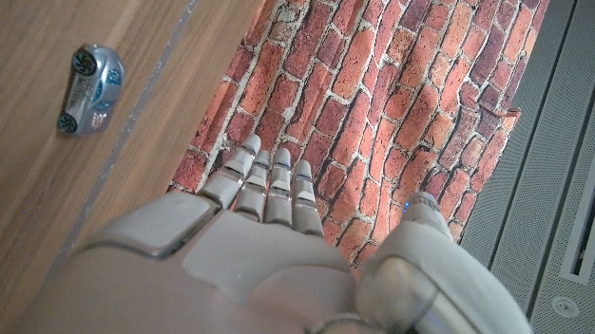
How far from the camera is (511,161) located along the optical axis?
120.0 centimetres

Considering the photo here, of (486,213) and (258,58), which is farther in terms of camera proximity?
(486,213)

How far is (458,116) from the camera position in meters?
0.625

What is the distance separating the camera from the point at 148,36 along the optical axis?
0.226 meters

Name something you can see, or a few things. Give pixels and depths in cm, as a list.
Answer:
- small blue toy car [88, 88]: 16.6 cm

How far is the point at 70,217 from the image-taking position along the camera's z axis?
8.95 inches

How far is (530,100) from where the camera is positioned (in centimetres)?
124.2

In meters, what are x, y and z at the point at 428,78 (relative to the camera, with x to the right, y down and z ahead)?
(0.384, -0.240, 0.625)

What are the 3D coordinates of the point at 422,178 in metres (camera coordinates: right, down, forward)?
(0.385, 0.035, 0.646)

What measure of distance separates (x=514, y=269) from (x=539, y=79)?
3.419 feet

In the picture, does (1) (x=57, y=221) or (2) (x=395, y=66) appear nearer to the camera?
(1) (x=57, y=221)

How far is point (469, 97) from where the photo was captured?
0.664 m

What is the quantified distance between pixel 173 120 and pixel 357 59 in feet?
1.524

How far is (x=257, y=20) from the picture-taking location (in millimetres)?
569

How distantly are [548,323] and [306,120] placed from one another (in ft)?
4.307

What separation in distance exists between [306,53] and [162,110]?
0.381 m

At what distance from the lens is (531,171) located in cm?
115.2

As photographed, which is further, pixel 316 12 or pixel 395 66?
pixel 395 66
